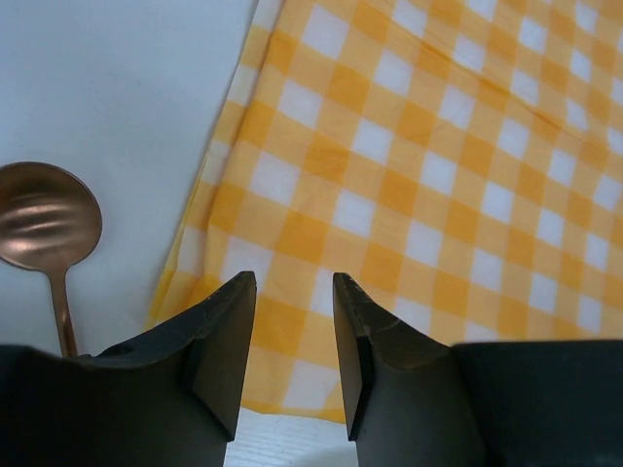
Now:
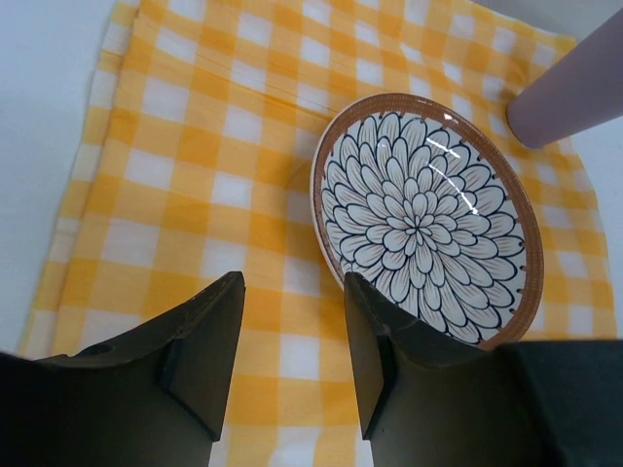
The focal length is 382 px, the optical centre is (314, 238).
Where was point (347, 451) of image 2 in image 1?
hidden
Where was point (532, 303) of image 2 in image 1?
out of view
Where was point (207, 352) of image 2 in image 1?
on the gripper
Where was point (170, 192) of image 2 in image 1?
[316, 132]
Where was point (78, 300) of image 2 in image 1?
[223, 225]
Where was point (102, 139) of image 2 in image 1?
[259, 63]
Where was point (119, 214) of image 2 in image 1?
[268, 147]
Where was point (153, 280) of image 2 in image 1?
[289, 220]
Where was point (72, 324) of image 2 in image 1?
[216, 247]
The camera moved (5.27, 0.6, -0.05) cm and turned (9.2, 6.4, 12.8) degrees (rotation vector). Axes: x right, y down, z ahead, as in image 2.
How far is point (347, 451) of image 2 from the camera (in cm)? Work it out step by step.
Match in image 1: hidden, so can't triangulate
Estimated depth ≈ 22.0 cm
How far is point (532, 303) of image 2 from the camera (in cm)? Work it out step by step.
Match in image 1: out of view, so can't triangulate
Estimated depth ≈ 28.4 cm
